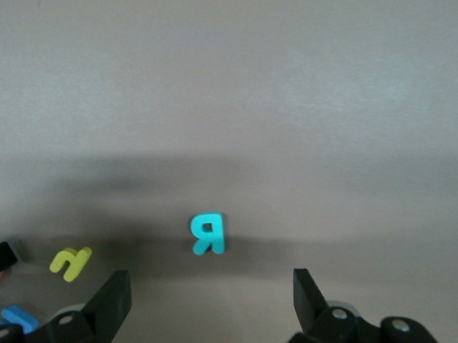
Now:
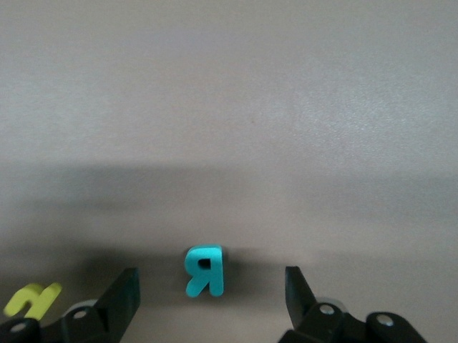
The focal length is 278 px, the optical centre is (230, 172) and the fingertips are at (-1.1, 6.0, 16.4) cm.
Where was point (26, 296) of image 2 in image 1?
[65, 256]
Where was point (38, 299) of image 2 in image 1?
[75, 259]
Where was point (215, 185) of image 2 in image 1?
[214, 162]
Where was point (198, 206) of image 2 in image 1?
[200, 181]
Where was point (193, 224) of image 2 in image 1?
[197, 195]
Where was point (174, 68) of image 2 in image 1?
[175, 63]
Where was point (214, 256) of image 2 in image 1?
[215, 220]
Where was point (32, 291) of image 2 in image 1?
[70, 253]
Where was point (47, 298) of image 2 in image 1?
[82, 258]
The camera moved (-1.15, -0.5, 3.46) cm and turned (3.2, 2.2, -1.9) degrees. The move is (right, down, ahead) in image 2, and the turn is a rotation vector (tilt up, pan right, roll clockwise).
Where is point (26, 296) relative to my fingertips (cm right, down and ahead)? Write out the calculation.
Match in image 1: (65, 256)
Lens distortion: small
With the camera's turn undone = (65, 256) rotated by (-3.2, -2.2, 1.9) degrees = (44, 270)
Parallax in y = 270 - 296 = -26 px
Pixels from centre = 270 - 172 = 98 px
Depth = (focal length · move down - pixels from centre · move ahead) / parallax = (278 · (-0.5) - 98 · 3.46) / (-26) = (-139 - 339.08) / (-26) = -478.08 / (-26) = 18.4 cm
Right of the camera ≈ -13.7 cm
Down from the camera ≈ 8.3 cm
From the fingertips = (right, down, depth) - fingertips = (-13.7, 8.3, 18.4) - (-1.1, 6.0, 16.4) = (-12.6, 2.3, 2.0) cm
Would closing now pinch that exact spot? no
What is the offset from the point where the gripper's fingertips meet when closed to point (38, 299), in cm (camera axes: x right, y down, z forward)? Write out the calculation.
Match in image 1: (75, 259)
Lens distortion: small
With the camera's turn undone = (75, 259) rotated by (-3.2, -2.2, 1.9) degrees = (54, 273)
Parallax in y = 273 - 299 = -26 px
Pixels from centre = 273 - 172 = 101 px
Depth = (focal length · move down - pixels from centre · move ahead) / parallax = (278 · (-0.5) - 101 · 3.46) / (-26) = (-139 - 349.46) / (-26) = -488.46 / (-26) = 18.8 cm
Right of the camera ≈ -13.2 cm
Down from the camera ≈ 8.7 cm
From the fingertips = (right, down, depth) - fingertips = (-13.2, 8.7, 18.8) - (-1.1, 6.0, 16.4) = (-12.1, 2.7, 2.4) cm
Would closing now pinch that exact spot? no
